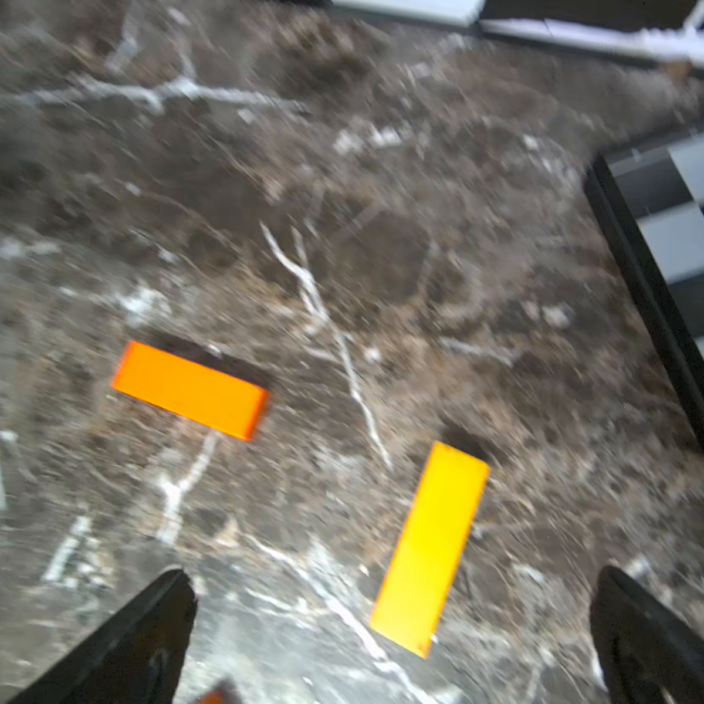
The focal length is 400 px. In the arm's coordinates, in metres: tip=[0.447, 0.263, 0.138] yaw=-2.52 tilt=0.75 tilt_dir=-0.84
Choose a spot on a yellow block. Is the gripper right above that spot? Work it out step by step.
Yellow block: at (439, 524)
Spot straight below the gripper: (408, 534)
Gap right in the picture ~ 0.016 m
Gap up in the picture ~ 0.005 m
Picture right, in the arm's axes = (cos(yaw), sin(yaw)) = (cos(-2.52), sin(-2.52)) = (-0.813, -0.582)
Picture up, in the arm's axes = (-sin(yaw), cos(yaw)) = (0.582, -0.813)
Move = gap right * picture right + gap up * picture up = 0.016 * (-0.813, -0.582) + 0.005 * (0.582, -0.813) = (-0.010, -0.013) m
New position = tip + move = (0.447, 0.263) + (-0.010, -0.013) = (0.437, 0.250) m
Length of the move = sqrt((-0.010)**2 + (-0.013)**2) = 0.016 m
Lined up (within 0.02 m)? 0.016 < 0.02, so yes
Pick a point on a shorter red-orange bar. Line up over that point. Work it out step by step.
Shorter red-orange bar: at (176, 385)
Spot straight below the gripper: (408, 534)
Gap right in the picture ~ -0.134 m
Gap up in the picture ~ 0.074 m
Picture right, in the arm's axes = (cos(yaw), sin(yaw)) = (cos(-2.52), sin(-2.52)) = (-0.813, -0.582)
Picture up, in the arm's axes = (-sin(yaw), cos(yaw)) = (0.582, -0.813)
Move = gap right * picture right + gap up * picture up = -0.134 * (-0.813, -0.582) + 0.074 * (0.582, -0.813) = (0.152, 0.018) m
New position = tip + move = (0.447, 0.263) + (0.152, 0.018) = (0.599, 0.281) m
Length of the move = sqrt(0.152**2 + 0.018**2) = 0.153 m
Lined up to begin with (within 0.02 m)? 0.153 >= 0.02, so no
